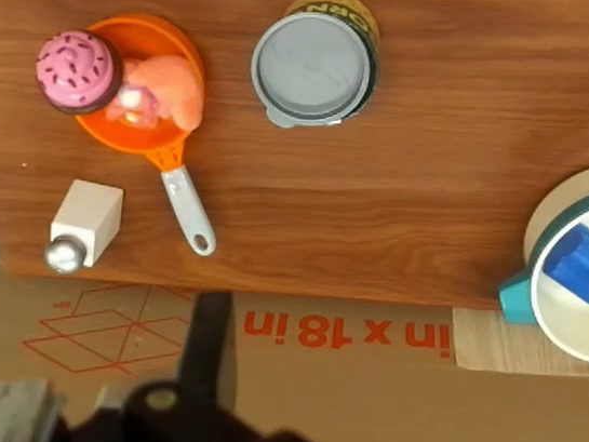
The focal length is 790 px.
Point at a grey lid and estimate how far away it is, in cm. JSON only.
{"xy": [313, 61], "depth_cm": 44.2}
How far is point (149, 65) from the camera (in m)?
0.461
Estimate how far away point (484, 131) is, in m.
0.510
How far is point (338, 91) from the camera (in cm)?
45.1
